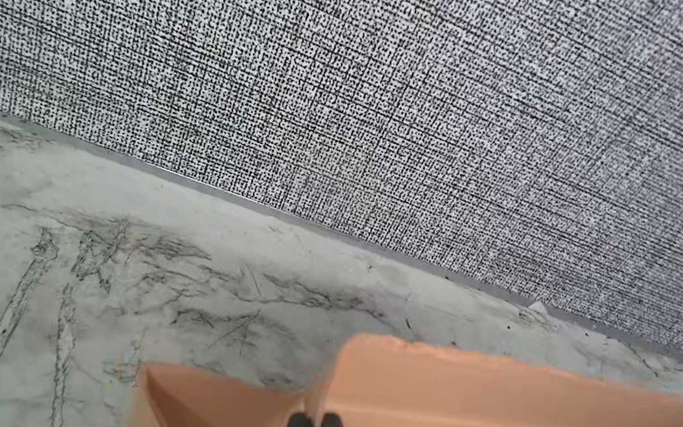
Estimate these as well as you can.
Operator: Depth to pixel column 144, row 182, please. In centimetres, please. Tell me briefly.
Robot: 33.9cm or so.
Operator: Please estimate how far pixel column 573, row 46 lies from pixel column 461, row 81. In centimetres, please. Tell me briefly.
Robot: About 8.8cm.
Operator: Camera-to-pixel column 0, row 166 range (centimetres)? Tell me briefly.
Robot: It's about 28.9cm away.
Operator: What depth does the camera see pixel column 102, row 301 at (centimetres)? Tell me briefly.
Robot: Its depth is about 25.6cm.
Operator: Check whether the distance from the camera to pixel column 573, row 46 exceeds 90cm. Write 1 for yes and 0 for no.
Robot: 0
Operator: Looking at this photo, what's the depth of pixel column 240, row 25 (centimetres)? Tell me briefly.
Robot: Looks like 33.3cm.
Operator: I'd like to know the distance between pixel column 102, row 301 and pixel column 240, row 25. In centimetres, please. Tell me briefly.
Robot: I get 21.2cm.
